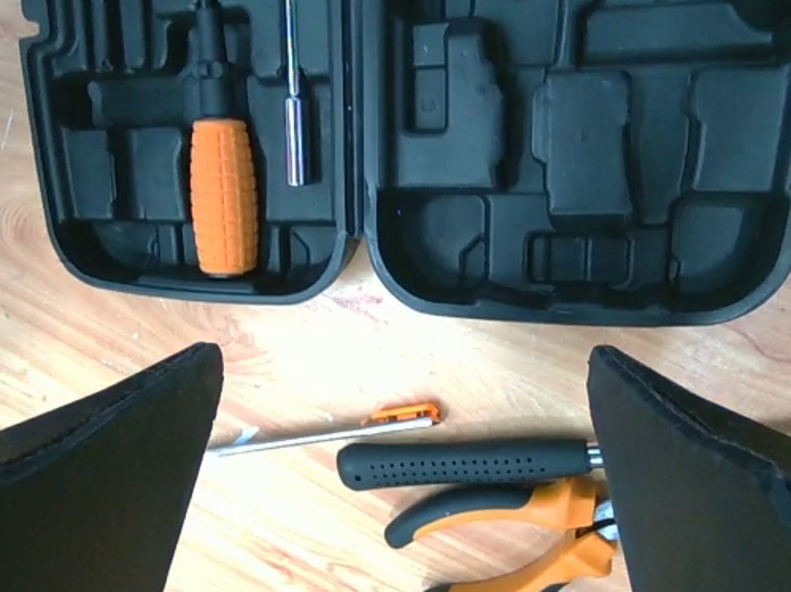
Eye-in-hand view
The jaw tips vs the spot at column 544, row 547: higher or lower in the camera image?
Higher
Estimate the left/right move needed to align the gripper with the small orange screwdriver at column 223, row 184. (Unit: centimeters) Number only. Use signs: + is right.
-7.5
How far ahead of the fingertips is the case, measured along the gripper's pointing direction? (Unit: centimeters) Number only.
9.8
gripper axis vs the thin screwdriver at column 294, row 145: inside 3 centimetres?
No
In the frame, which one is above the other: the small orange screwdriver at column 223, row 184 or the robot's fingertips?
The small orange screwdriver at column 223, row 184
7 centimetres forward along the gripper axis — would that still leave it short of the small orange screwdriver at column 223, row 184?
Yes
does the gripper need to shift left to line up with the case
No
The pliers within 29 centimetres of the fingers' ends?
Yes
